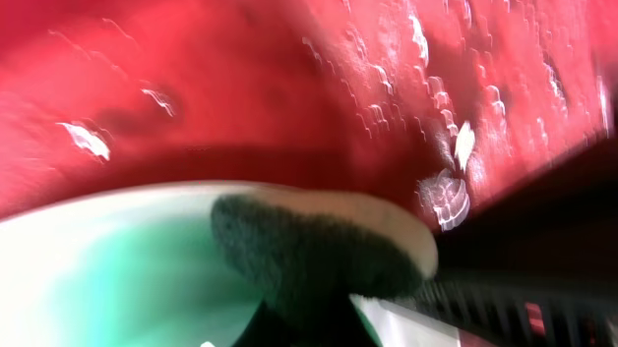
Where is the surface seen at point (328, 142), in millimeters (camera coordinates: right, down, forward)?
(6, -10, 99)

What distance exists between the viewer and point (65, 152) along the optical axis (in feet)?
0.23

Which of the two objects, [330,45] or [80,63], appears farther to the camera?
[330,45]

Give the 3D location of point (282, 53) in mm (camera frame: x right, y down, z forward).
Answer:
(-7, -33, 88)

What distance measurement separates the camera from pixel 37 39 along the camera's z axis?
65 mm

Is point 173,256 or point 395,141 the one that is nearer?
point 173,256

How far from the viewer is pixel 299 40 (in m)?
0.09

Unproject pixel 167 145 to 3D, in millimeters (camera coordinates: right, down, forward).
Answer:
(-35, -7, 80)

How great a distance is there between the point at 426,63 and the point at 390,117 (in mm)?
24

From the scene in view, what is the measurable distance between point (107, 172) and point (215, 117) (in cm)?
2.9

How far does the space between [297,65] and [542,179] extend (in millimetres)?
72

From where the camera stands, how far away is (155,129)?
0.256 ft

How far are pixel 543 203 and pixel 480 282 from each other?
24 millimetres

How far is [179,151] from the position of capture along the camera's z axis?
0.267 ft

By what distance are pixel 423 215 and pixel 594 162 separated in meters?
0.06

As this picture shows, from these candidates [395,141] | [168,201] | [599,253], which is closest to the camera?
[599,253]

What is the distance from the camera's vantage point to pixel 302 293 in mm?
79

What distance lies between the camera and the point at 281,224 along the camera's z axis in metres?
0.08

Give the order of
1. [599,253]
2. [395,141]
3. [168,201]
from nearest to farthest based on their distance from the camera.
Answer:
[599,253]
[168,201]
[395,141]

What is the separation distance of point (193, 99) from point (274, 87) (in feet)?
0.07

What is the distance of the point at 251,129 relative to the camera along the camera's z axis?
88mm

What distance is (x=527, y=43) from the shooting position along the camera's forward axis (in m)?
0.13
